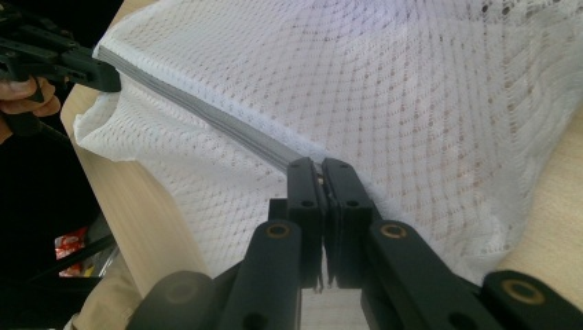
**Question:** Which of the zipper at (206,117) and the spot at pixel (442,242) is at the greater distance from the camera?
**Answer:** The zipper at (206,117) is the more distant one.

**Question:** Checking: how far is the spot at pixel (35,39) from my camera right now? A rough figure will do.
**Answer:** I'd estimate 22 centimeters.

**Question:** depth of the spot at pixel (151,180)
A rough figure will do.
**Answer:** About 27 centimeters from the camera.

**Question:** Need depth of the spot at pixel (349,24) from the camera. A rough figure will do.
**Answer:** About 18 centimeters.

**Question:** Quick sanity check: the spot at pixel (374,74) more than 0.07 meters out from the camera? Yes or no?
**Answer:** yes

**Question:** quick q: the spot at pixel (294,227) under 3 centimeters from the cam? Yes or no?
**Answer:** no

